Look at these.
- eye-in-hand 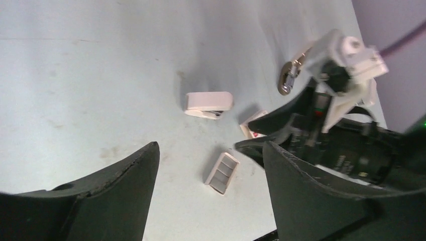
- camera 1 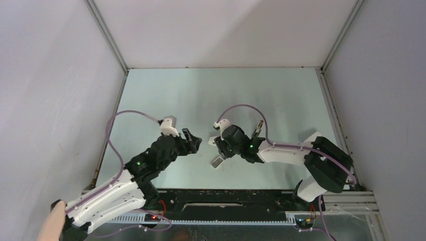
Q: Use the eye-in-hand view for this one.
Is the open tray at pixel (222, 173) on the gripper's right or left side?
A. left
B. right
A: B.
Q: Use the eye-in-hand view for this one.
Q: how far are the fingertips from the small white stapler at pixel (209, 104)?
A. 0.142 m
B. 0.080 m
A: A.
